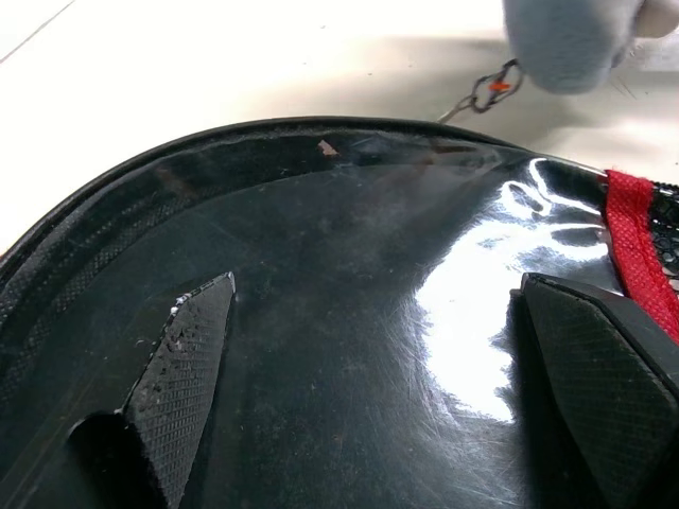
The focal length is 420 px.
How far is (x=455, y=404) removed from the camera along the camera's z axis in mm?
88

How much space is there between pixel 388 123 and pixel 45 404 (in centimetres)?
11.6

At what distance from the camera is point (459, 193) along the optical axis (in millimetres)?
119

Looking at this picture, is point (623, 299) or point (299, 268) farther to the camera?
point (299, 268)

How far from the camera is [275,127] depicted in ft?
0.42

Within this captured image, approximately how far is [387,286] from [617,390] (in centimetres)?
5.2

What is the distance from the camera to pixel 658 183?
0.12 metres

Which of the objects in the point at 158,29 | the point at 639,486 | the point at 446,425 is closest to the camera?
the point at 639,486

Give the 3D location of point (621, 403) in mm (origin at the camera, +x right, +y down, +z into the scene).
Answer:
(45, 23, 65)

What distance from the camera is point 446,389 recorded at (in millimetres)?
90

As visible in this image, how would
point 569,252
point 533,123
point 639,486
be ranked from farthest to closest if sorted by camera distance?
1. point 533,123
2. point 569,252
3. point 639,486

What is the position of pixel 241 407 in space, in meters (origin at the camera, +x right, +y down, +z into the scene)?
(-0.020, 0.032, 0.089)

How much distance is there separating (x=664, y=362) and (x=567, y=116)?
129 mm

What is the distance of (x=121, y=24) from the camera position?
0.676 ft

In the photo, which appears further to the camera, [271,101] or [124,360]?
[271,101]

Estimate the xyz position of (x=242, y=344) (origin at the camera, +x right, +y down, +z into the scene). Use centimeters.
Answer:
(-2.2, 2.0, 9.8)

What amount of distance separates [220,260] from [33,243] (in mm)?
46

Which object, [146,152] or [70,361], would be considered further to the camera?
[146,152]

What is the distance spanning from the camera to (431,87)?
6.82 inches

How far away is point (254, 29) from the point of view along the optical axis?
205 millimetres

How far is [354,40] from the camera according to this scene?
20.0 cm

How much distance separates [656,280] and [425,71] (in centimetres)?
12.4

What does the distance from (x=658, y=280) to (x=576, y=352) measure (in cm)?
4.5
